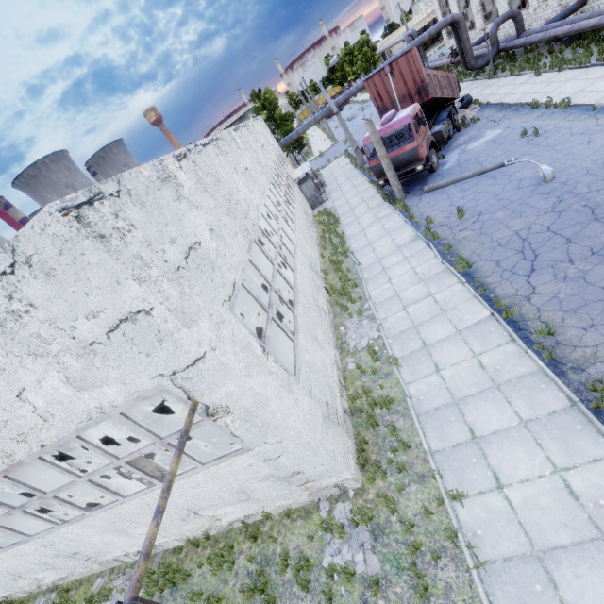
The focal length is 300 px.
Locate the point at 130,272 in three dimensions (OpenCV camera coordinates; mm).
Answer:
(-2304, -400, 4062)

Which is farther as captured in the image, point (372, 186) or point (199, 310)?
point (372, 186)

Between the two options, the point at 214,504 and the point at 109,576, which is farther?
the point at 109,576

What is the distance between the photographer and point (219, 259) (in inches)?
255

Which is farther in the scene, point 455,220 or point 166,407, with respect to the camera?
point 166,407

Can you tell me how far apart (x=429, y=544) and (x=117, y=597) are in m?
9.14

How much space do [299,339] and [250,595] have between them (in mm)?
5882

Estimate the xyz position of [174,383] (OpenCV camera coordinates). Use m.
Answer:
(-2.18, 1.39, 5.14)

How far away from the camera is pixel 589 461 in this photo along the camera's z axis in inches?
211

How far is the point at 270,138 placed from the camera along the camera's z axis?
2386 centimetres

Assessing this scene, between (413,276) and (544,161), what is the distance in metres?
7.27

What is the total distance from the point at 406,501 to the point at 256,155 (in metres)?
15.6

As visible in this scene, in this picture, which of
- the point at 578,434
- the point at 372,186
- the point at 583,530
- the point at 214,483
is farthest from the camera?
the point at 372,186

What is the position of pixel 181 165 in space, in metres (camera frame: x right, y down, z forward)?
(-2.82, -3.20, 7.09)

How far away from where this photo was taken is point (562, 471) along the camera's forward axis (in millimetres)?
5473

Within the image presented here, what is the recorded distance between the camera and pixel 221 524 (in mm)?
8242

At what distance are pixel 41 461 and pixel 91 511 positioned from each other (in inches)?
96.9

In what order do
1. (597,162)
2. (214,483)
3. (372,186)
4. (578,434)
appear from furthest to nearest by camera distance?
(372,186)
(597,162)
(214,483)
(578,434)

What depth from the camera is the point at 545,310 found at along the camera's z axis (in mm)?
7812

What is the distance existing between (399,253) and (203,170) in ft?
29.4

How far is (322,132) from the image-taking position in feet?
194

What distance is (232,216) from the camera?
27.5 feet

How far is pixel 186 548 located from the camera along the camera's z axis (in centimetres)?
877
